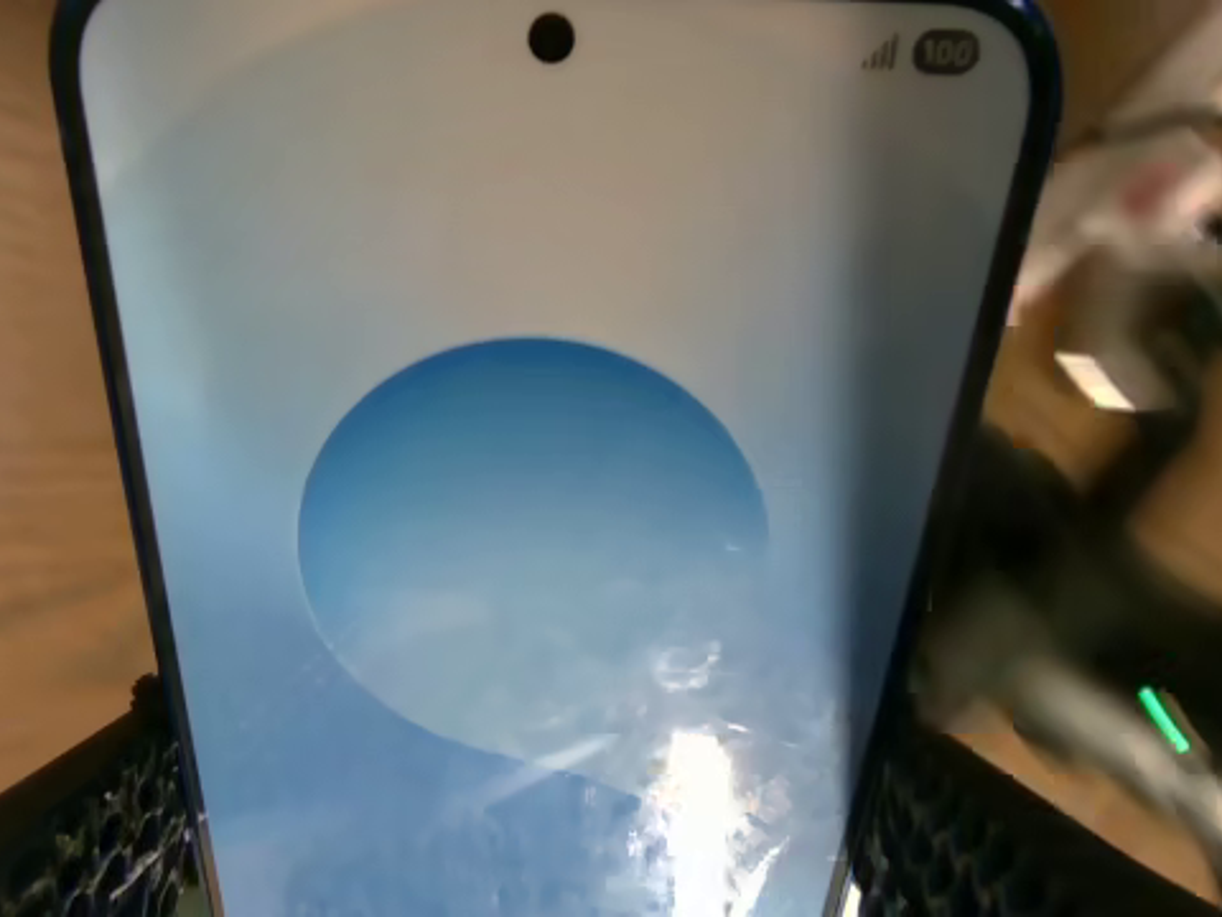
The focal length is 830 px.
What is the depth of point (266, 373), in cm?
7.3
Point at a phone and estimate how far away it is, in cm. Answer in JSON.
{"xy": [551, 263], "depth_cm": 6.9}
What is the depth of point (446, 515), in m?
0.08
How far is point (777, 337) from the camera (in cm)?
7.0
